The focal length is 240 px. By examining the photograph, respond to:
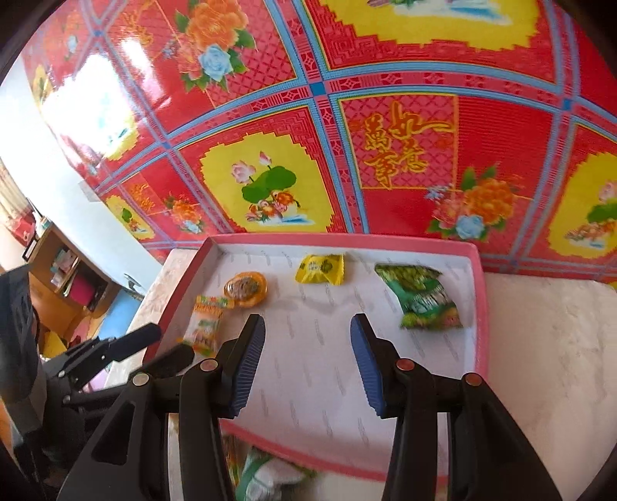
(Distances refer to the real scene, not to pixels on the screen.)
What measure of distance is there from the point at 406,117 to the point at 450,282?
13.5cm

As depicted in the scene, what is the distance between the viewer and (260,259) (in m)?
0.26

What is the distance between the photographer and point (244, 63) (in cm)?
10.0

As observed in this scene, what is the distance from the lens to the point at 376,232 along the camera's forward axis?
18.8cm

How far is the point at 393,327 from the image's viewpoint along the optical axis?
6.62 inches

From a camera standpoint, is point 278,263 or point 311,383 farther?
point 278,263

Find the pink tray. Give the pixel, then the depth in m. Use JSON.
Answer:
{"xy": [480, 308], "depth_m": 0.129}

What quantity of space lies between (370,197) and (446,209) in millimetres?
57

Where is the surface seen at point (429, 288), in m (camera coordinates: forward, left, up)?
(0.149, -0.084, -0.021)

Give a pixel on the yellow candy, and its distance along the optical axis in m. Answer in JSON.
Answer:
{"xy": [321, 269], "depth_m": 0.203}

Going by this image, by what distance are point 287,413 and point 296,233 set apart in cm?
15.6

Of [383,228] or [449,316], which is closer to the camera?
[449,316]

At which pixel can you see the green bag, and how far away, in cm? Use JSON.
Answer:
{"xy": [422, 299], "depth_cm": 14.4}

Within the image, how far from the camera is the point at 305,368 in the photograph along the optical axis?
0.560 feet

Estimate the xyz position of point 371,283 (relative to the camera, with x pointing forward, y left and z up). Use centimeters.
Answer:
(19.8, -5.3, -2.2)

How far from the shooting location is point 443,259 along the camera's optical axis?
174 millimetres

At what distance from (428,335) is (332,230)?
0.388 feet

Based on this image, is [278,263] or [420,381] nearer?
[420,381]

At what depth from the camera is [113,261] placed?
0.75m

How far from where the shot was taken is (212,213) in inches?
9.28
